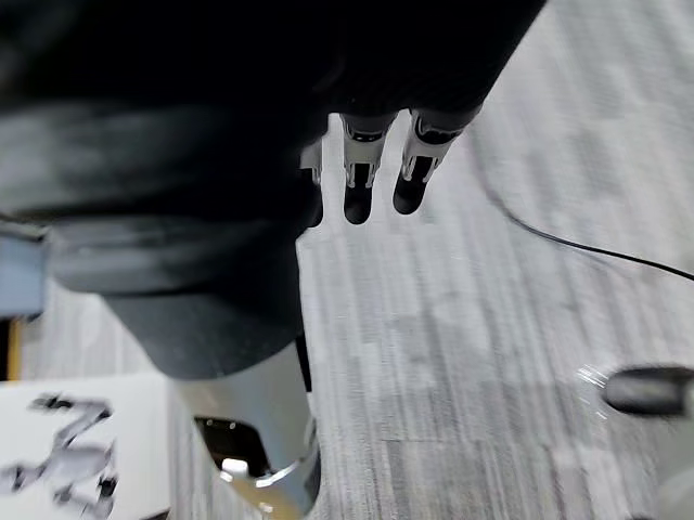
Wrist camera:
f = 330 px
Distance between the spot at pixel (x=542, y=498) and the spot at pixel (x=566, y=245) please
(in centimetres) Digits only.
40.0
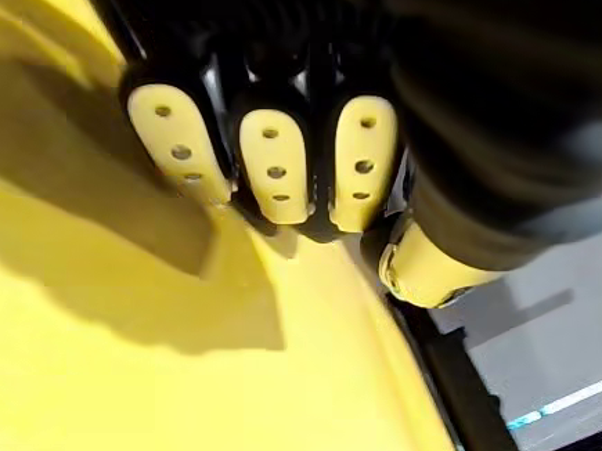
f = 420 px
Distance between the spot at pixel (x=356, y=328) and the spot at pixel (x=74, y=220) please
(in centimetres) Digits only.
14.1
